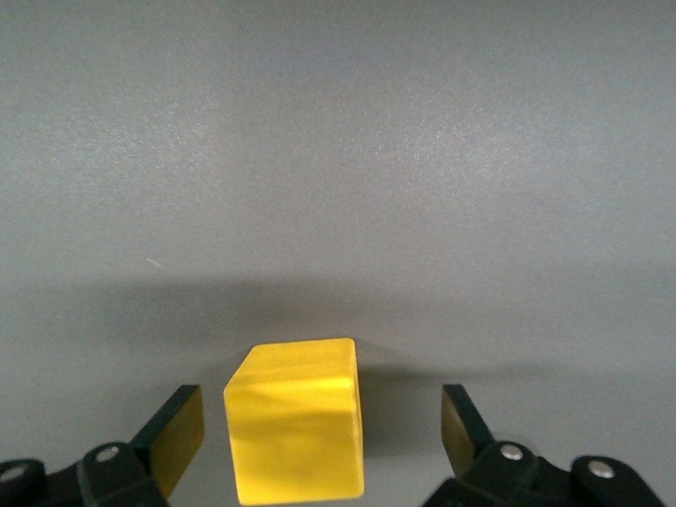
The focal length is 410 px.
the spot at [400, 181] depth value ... 19 cm
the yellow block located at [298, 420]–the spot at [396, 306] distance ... 8 cm
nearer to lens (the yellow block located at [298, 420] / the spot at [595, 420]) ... the yellow block located at [298, 420]
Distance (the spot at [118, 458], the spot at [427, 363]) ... 14 cm
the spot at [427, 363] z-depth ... 20 cm
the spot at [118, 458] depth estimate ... 11 cm
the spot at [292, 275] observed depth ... 20 cm
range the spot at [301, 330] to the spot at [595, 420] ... 15 cm
